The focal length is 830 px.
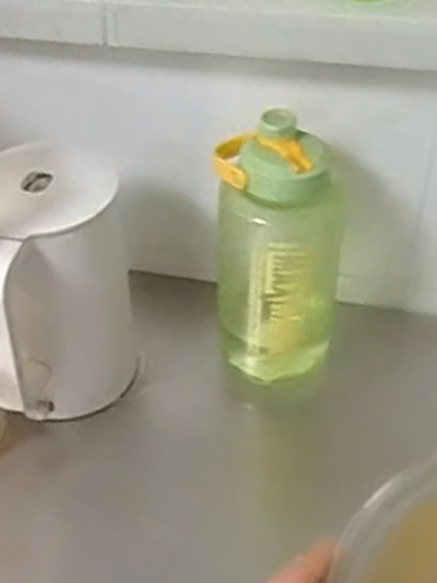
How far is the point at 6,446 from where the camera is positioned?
801 mm

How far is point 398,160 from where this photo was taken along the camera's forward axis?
31.48 inches

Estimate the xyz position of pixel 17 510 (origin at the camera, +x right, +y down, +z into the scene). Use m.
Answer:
(-0.183, 0.199, 0.748)

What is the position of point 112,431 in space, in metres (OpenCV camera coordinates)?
(-0.105, 0.139, 0.822)

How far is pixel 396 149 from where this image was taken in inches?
31.26

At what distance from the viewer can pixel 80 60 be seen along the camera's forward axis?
3.184 feet

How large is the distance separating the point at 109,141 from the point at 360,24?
0.424 meters

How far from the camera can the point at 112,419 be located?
0.831 metres

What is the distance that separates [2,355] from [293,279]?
0.870 feet

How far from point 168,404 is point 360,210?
273 millimetres

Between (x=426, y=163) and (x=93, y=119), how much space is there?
0.439 m

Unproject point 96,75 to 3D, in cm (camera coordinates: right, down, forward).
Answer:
(-14.8, -26.2, 98.4)

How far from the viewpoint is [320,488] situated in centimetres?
85.4

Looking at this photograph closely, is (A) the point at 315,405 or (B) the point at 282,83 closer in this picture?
(B) the point at 282,83

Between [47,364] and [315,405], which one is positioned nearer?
[47,364]

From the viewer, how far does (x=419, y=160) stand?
799 millimetres

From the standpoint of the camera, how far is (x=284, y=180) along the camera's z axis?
2.276 feet

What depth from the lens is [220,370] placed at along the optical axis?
876 mm

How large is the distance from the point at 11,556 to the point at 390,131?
51.0 cm

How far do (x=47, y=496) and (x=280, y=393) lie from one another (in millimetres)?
258
